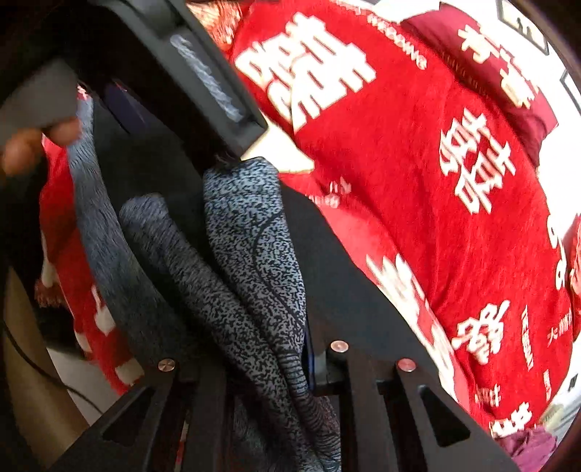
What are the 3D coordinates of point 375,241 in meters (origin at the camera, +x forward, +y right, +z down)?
(0.458, 0.194, -0.013)

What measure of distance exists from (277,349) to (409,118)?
1.899 feet

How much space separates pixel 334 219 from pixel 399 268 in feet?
0.655

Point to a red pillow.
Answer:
(490, 65)

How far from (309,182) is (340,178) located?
9.5 cm

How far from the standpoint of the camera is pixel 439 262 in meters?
0.441

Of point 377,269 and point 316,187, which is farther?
point 316,187

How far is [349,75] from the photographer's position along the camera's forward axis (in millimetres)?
439

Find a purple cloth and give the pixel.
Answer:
(527, 447)

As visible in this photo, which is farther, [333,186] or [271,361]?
[333,186]

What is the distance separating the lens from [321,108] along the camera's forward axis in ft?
1.550

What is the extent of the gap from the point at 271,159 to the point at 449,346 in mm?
645

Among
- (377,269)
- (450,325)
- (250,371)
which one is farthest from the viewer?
(450,325)

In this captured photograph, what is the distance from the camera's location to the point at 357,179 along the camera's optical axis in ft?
1.622

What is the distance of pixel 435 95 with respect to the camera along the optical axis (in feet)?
1.250

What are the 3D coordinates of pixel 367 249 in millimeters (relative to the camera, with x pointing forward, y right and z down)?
(411, 157, 5)

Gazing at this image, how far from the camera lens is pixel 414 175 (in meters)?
0.434

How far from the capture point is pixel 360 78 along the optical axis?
0.433 meters

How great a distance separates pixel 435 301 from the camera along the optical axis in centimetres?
47.8
